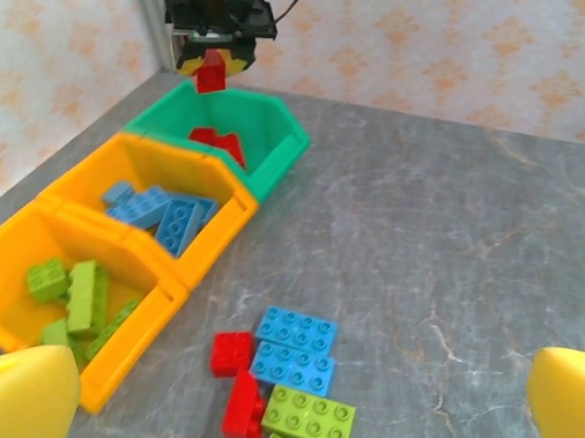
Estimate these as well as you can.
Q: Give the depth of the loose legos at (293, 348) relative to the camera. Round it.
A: 38 cm
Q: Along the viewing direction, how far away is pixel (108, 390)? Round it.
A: 36 cm
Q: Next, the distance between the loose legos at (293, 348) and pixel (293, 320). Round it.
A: 2 cm
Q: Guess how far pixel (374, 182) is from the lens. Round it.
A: 54 cm
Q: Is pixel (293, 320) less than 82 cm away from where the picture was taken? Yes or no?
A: yes
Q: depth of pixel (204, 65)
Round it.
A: 46 cm
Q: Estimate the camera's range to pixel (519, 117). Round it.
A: 62 cm
